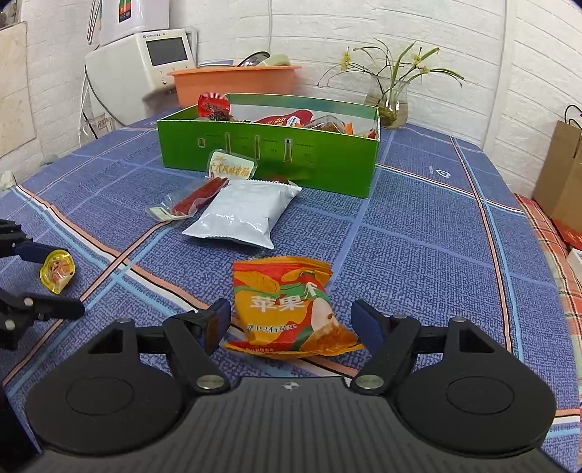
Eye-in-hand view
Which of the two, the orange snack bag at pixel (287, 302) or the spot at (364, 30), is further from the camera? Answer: the spot at (364, 30)
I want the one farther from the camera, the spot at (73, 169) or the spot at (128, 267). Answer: the spot at (73, 169)
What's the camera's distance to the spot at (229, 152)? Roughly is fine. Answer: 30 centimetres
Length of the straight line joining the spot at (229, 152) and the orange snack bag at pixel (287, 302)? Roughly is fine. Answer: 22 centimetres
